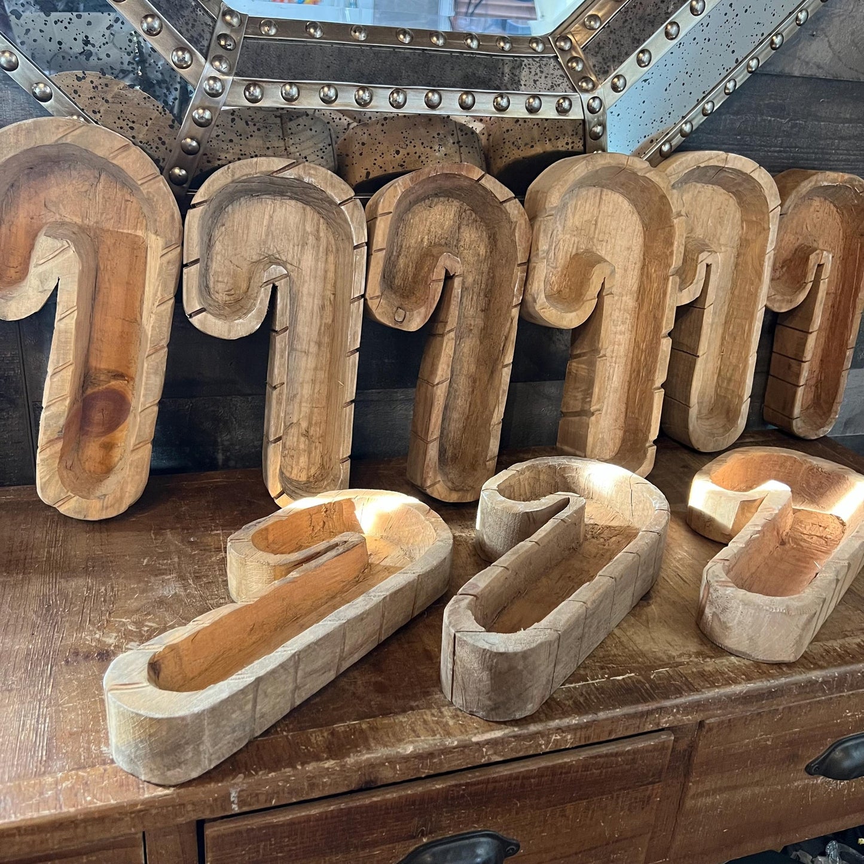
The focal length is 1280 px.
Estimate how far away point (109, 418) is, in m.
1.18
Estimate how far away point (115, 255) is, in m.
1.14
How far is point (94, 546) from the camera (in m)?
1.14
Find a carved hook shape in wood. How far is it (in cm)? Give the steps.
Location: (277, 629)
Edge pixels: (113, 756), (427, 507)
Apparent span = sqrt((427 - 113)**2 + (756 - 507)**2) = 401 px
True span ~ 31.0 cm
Distance = focal length * true span / apparent span = 1280 * 31.0 / 401 = 99.0 cm
